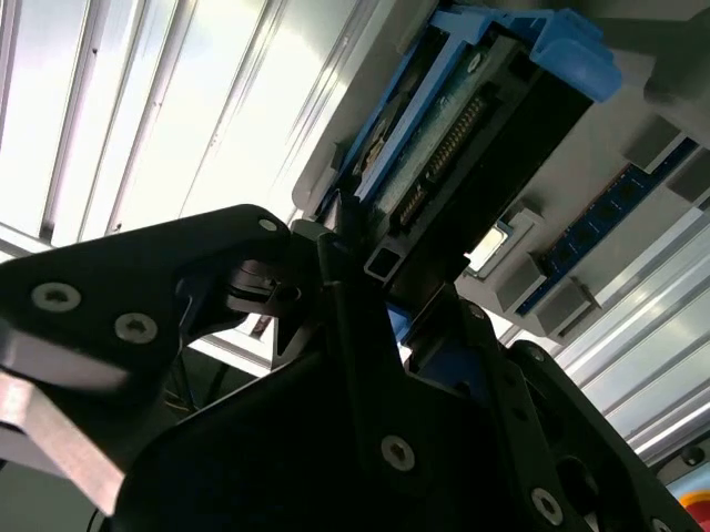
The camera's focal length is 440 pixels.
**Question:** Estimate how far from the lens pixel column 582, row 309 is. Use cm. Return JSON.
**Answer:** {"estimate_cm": 27.3}

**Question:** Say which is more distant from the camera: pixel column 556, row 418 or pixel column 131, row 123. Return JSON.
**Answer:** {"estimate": "pixel column 131, row 123"}

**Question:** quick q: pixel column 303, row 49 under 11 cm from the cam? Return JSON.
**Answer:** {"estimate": false}

